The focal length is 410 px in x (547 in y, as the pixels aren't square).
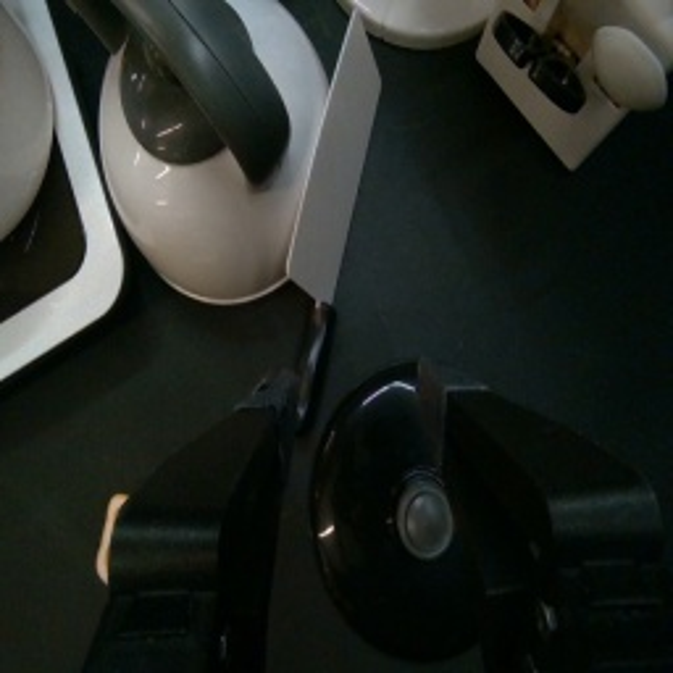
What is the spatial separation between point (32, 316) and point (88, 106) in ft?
0.30

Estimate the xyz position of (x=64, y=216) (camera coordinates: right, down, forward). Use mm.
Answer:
(-141, -45, 210)

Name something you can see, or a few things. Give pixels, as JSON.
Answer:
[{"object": "kettle", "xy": [198, 161]}]

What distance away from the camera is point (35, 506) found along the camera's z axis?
219 mm

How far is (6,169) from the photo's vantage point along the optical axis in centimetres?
18.9

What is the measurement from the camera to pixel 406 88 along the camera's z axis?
0.23 meters

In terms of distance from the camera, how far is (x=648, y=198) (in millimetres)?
222

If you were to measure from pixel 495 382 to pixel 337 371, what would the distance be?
8.3cm

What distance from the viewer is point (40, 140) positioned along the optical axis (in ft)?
0.66

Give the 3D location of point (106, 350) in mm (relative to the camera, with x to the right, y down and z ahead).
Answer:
(-128, 7, 226)

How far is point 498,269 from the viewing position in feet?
0.72

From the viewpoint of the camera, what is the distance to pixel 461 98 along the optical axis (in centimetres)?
23.1

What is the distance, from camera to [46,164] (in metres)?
0.21

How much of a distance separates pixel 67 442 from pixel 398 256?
19.5 centimetres

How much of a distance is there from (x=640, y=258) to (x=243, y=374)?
21.7 cm
